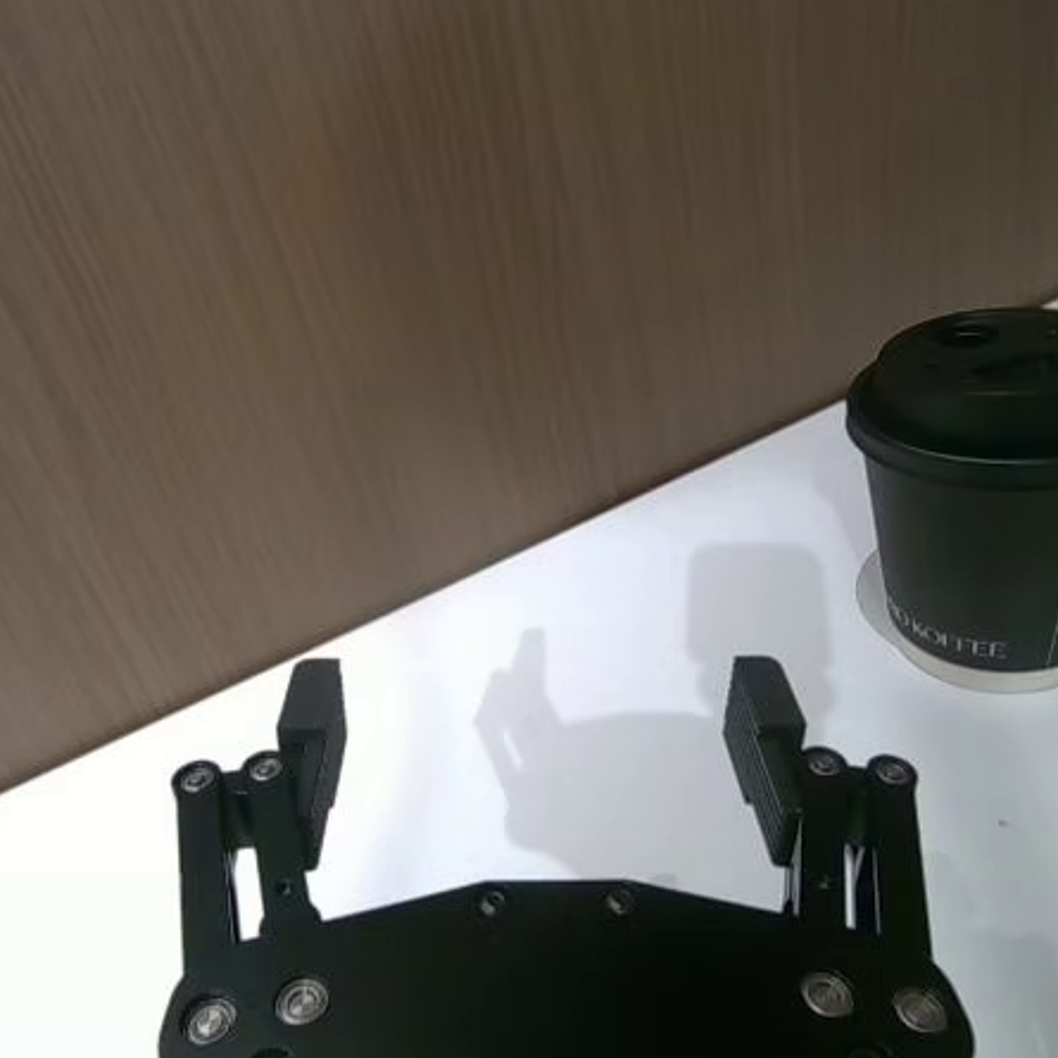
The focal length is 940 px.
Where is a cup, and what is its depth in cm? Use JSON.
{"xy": [1014, 431], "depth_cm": 23.9}
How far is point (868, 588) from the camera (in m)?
0.34
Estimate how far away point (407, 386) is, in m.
0.38
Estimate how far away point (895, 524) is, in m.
0.28
